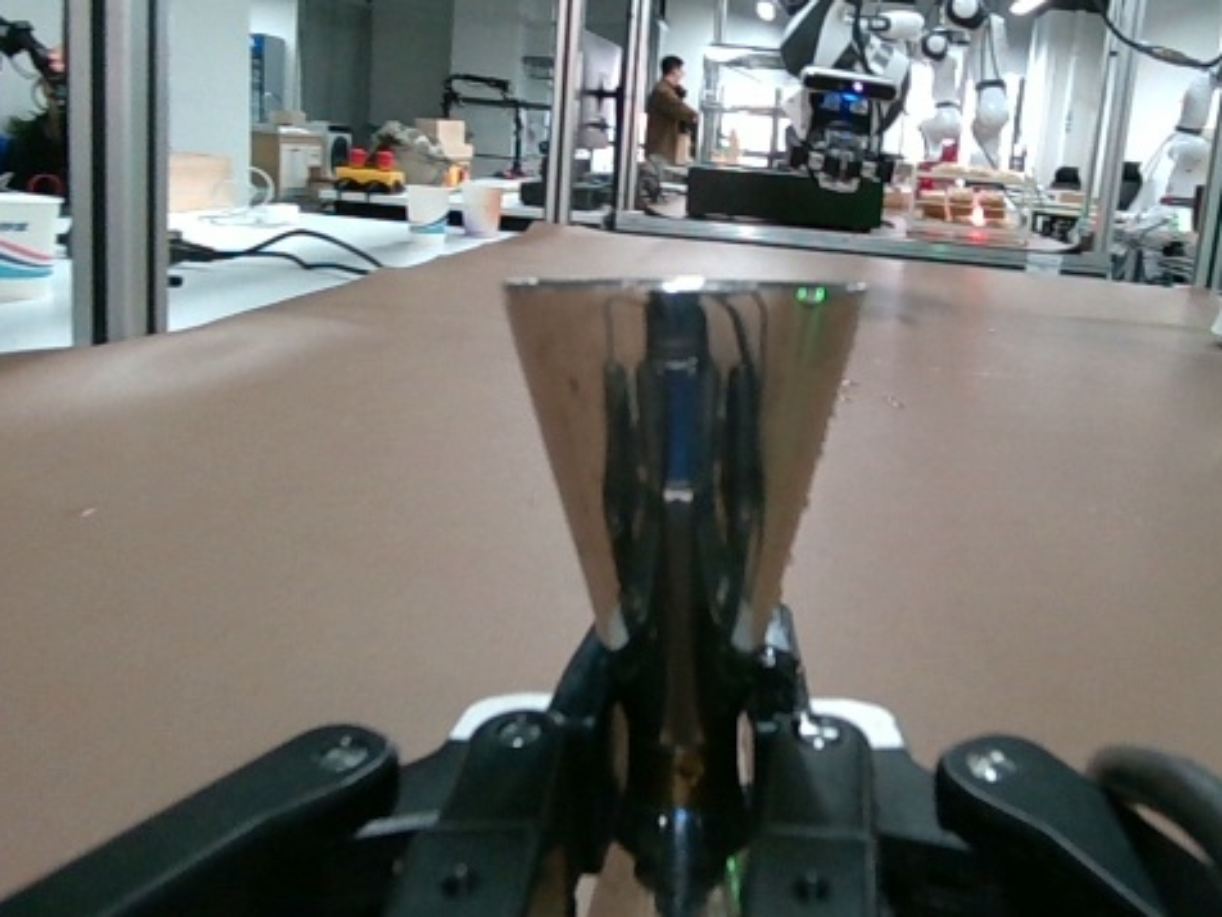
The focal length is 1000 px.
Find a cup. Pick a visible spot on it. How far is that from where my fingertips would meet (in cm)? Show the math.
Where the fingertips would meet: at (692, 692), depth ≈ 16.4 cm
Cup: at (8, 222), depth ≈ 82.6 cm
Forward = object depth - fingertip depth = 82.6 - 16.4 = 66.2 cm
Right of the fingertips ≈ -61.5 cm
Down from the fingertips ≈ -14.1 cm
Total distance = √(forward² + right² + down²) = √(66.2² + (-61.5)² + (-14.1)²) = 91.5 cm
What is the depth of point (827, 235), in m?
2.384
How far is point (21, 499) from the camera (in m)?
0.405
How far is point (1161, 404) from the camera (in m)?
0.785
